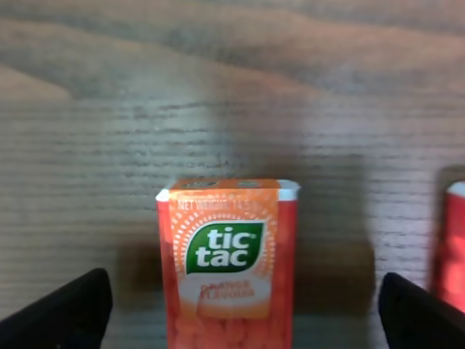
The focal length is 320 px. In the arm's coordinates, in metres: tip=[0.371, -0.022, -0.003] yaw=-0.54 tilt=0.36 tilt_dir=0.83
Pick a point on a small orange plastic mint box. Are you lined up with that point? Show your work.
Small orange plastic mint box: at (229, 257)
Going straight down, the gripper lands at: (239, 291)
Gap right in the image ≈ -0.002 m
Gap up in the image ≈ 0.015 m
Image right, in the arm's axes = (cos(yaw), sin(yaw)) = (cos(-0.54), sin(-0.54)) = (0.858, -0.514)
Image up, in the arm's axes = (-sin(yaw), cos(yaw)) = (0.514, 0.858)
Move = gap right × image right + gap up × image up = -0.002 × (0.858, -0.514) + 0.015 × (0.514, 0.858) = (0.006, 0.014) m
Goal = tip + move = (0.371, -0.022) + (0.006, 0.014) = (0.377, -0.008) m
Length of the move = √(0.006² + 0.014²) = 0.015 m
Lined up (within 0.02 m)? 0.015 < 0.02, so yes
